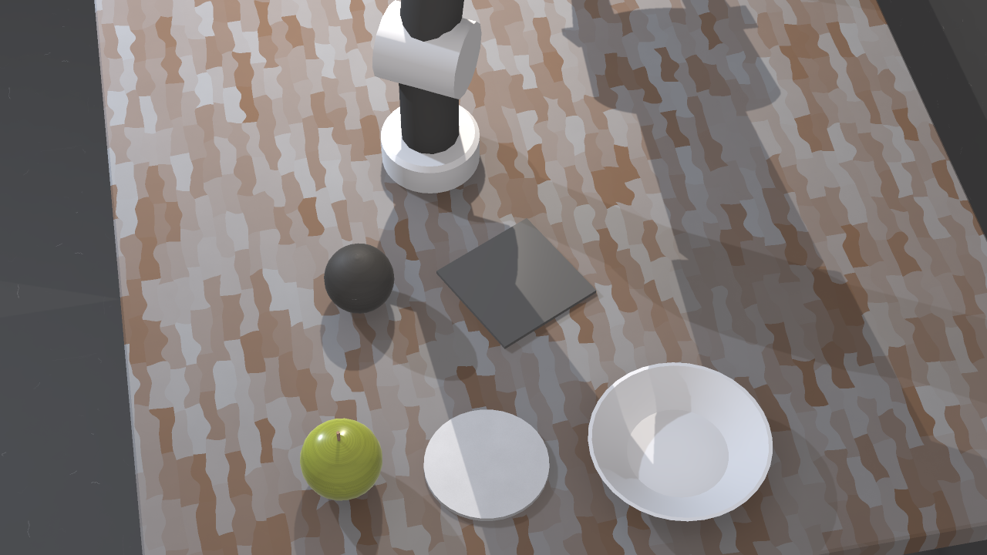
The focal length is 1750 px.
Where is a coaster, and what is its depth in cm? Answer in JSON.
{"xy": [486, 465], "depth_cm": 133.9}
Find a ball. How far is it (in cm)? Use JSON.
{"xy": [358, 278], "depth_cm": 138.5}
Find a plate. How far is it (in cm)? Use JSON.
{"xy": [680, 442], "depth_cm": 135.2}
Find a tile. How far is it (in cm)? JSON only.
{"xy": [516, 283], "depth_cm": 144.2}
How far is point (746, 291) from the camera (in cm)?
144.3
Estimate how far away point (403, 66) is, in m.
1.394
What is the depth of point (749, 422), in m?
1.347
